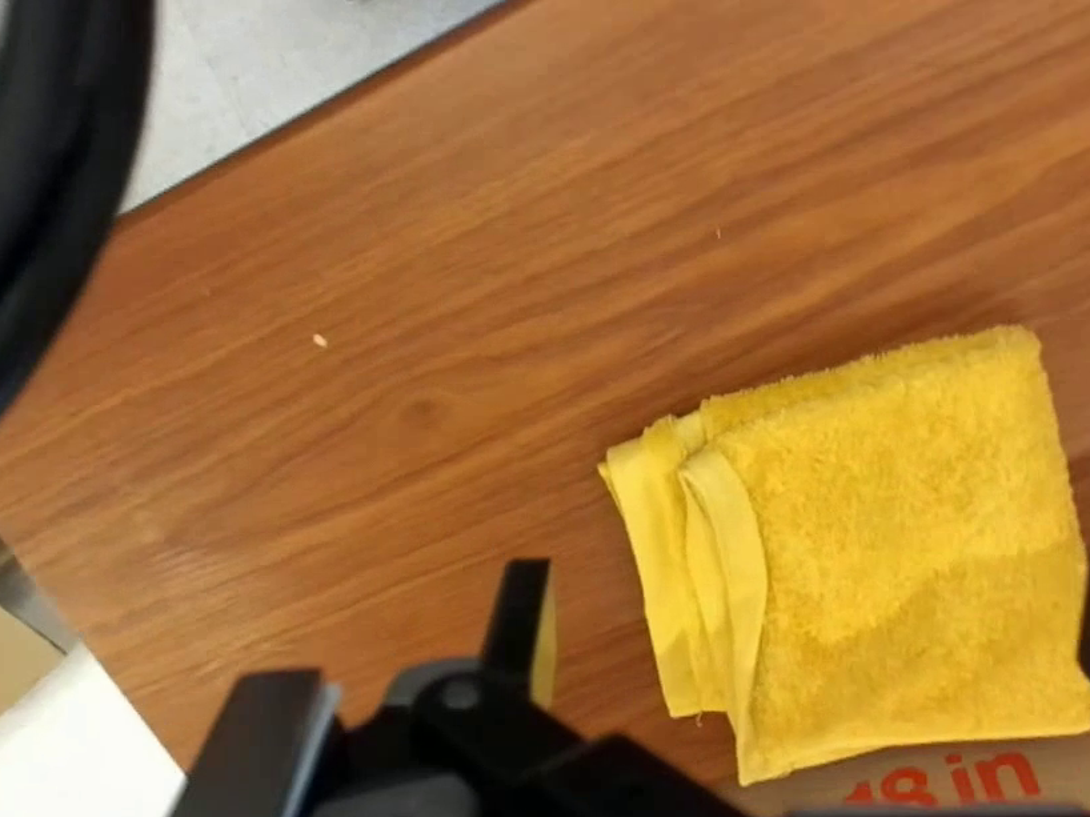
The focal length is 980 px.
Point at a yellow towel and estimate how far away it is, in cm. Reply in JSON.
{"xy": [846, 508], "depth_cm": 39.6}
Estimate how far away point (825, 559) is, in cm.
40.8
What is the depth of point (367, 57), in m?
1.010
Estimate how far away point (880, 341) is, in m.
0.392
